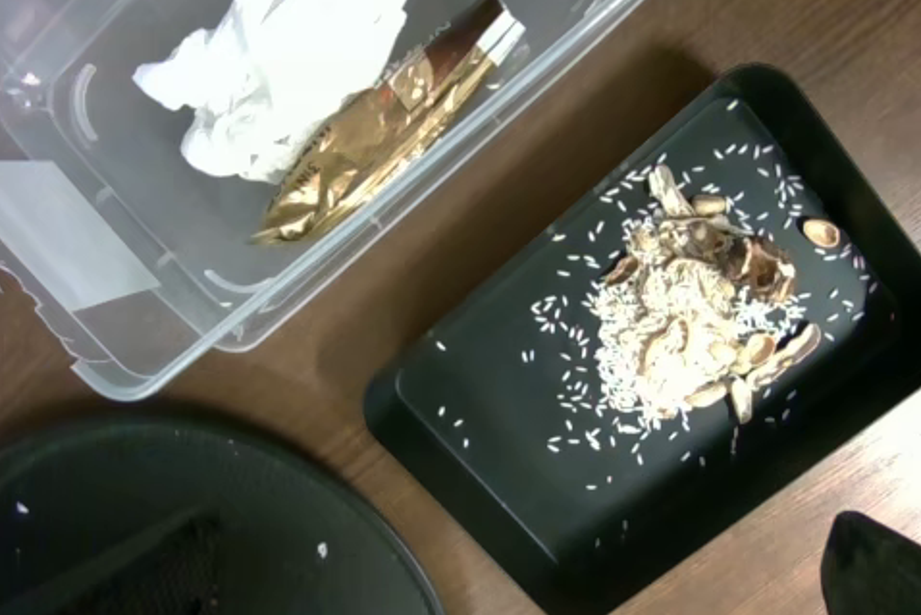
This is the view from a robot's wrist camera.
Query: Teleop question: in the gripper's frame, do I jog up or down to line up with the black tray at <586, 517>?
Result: down
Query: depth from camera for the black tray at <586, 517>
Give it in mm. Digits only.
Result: 382
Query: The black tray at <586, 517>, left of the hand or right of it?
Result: right
